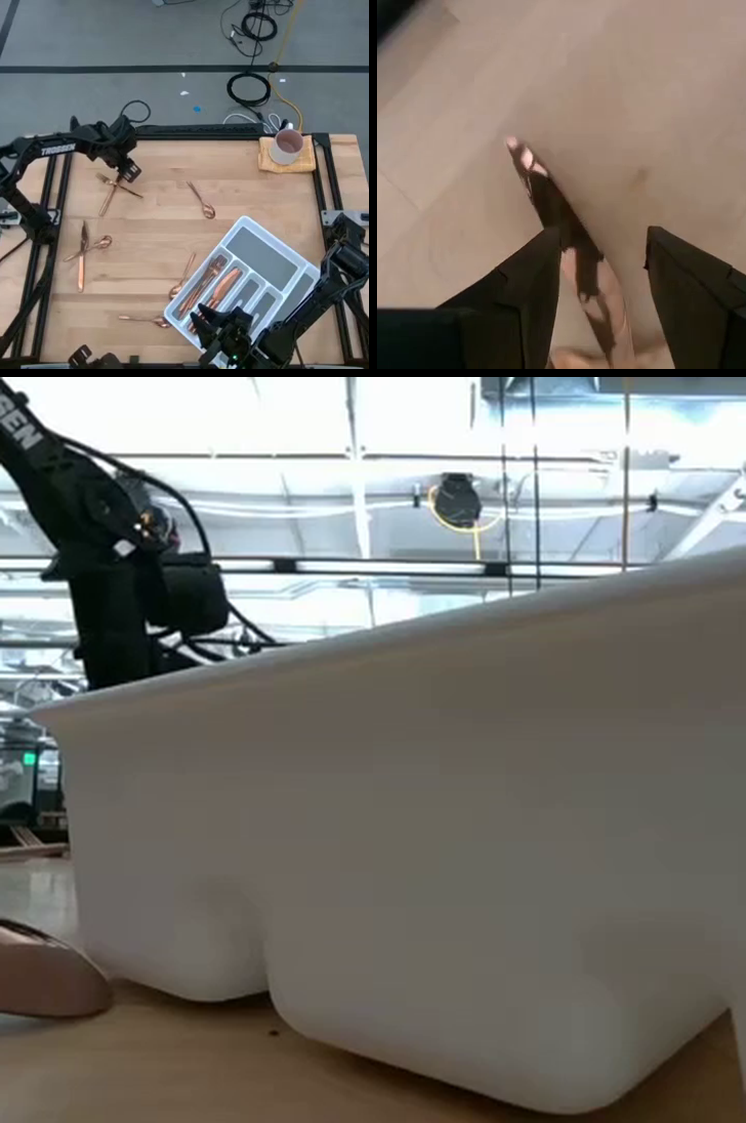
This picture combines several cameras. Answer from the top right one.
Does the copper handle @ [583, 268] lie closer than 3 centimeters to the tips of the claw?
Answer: No.
